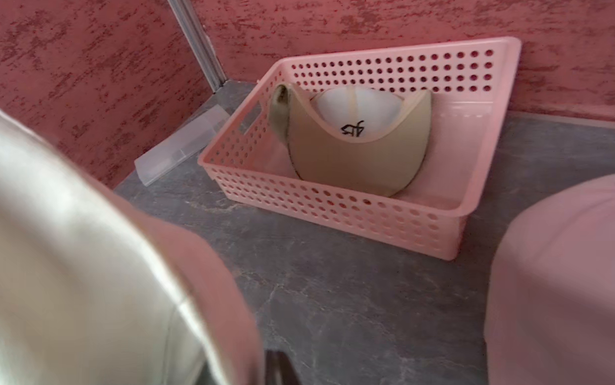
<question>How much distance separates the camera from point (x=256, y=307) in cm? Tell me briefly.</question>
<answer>The camera is 38.3 cm from point (x=256, y=307).</answer>
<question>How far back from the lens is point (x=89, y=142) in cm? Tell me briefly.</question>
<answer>64.0 cm from the camera.</answer>
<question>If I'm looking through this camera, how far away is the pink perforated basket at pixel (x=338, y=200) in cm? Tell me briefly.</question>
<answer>Roughly 37.1 cm.</answer>
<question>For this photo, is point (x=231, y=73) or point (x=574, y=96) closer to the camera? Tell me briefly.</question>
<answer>I'd say point (x=574, y=96).</answer>
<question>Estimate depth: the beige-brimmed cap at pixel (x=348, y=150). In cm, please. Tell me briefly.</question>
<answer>Its depth is about 45.6 cm.</answer>
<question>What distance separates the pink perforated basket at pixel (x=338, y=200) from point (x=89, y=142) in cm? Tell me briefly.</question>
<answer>I'd say 57.9 cm.</answer>
